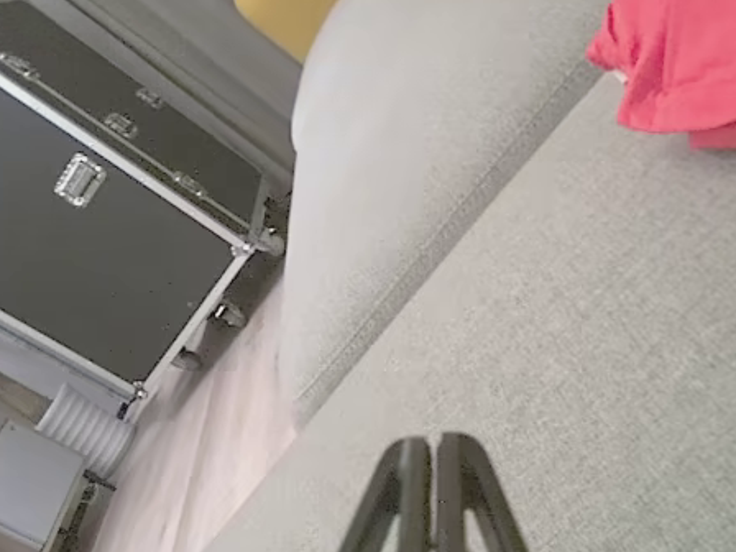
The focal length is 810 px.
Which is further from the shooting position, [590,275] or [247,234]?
[247,234]

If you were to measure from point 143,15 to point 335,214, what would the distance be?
9.952ft

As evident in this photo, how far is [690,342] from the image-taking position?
0.711ft

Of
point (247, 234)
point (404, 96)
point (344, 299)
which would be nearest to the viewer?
point (344, 299)

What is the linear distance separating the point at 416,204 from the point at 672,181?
15.04 inches

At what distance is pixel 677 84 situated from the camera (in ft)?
0.886

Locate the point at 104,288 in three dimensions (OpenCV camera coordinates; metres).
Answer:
(-0.867, 0.047, 2.763)

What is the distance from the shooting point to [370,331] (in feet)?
2.127

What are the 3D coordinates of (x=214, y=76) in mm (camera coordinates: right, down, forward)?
(-639, -826, 3620)

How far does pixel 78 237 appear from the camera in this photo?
269.7 centimetres

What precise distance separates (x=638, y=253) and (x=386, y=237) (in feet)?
1.342

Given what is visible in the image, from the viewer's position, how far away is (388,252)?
655 millimetres

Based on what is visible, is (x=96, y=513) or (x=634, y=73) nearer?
(x=634, y=73)

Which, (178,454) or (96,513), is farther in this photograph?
(96,513)

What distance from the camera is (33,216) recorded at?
2665 millimetres

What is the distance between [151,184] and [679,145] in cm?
249.6

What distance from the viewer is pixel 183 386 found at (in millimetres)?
3125

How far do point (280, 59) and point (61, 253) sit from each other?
1.359 meters

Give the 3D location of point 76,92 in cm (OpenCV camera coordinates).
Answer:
(-94.1, -58.3, 280.8)

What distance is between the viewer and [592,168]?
34.4 centimetres

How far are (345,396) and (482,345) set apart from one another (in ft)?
0.420

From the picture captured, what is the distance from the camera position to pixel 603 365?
24.2 centimetres

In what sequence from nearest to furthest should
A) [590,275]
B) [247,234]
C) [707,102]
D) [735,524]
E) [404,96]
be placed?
[735,524] → [707,102] → [590,275] → [404,96] → [247,234]
